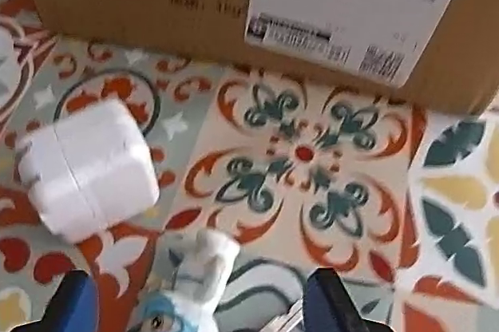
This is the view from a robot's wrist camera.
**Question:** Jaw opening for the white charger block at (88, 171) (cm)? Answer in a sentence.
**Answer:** From the image, the width of the white charger block at (88, 171) is estimated at 4.3 cm.

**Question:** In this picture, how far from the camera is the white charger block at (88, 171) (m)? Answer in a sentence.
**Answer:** The distance from the camera to the white charger block at (88, 171) is 0.158 m.

